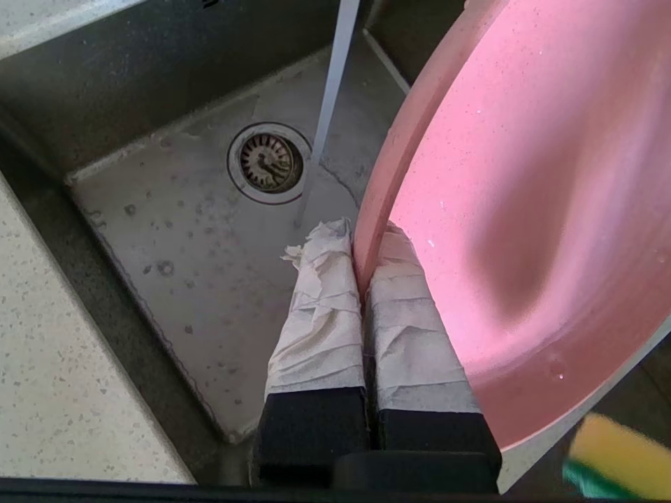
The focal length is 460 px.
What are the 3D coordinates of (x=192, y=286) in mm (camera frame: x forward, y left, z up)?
(514, 163, -40)

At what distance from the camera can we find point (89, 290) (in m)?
0.350

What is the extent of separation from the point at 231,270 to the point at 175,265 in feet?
0.209

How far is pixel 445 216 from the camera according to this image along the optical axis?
0.493 feet

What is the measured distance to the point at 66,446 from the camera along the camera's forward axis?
0.893 ft

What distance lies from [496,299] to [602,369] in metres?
0.059

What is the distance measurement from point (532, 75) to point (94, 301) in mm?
323

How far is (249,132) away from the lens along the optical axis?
0.590 metres

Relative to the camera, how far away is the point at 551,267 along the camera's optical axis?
0.197 meters

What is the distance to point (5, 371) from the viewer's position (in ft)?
0.899

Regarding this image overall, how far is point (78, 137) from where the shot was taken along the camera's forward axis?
471mm

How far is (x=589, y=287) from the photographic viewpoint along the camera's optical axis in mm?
211

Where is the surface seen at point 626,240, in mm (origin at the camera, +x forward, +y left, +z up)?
(208, -127, 5)

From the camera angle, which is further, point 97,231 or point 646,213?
point 97,231

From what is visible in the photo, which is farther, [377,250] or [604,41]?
[604,41]

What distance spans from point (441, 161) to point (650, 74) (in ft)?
0.315

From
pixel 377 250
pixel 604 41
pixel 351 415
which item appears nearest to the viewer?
pixel 351 415

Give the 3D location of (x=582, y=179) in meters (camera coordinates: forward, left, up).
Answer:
(0.182, -0.094, 0.028)

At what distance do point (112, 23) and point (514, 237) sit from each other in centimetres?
38.9

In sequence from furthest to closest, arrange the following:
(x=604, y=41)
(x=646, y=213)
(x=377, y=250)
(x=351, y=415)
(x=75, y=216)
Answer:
1. (x=75, y=216)
2. (x=646, y=213)
3. (x=604, y=41)
4. (x=377, y=250)
5. (x=351, y=415)

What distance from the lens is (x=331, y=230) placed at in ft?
0.389

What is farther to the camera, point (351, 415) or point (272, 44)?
point (272, 44)

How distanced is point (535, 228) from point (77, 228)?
441 mm
